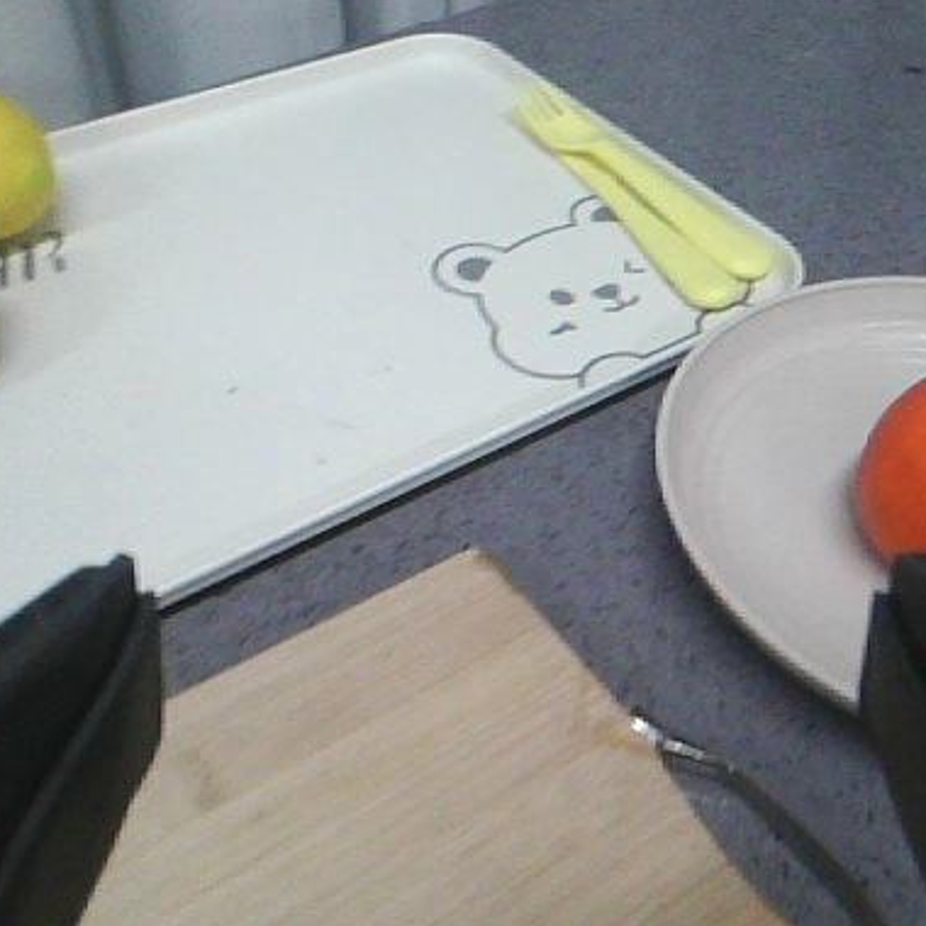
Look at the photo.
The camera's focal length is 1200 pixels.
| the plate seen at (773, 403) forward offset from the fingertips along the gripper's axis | 28.7 cm |
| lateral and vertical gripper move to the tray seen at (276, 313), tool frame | 8.3 cm to the left and 6.8 cm down |
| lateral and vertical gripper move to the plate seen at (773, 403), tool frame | 9.5 cm to the right and 8.9 cm down |
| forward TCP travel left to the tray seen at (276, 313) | 32.9 cm |
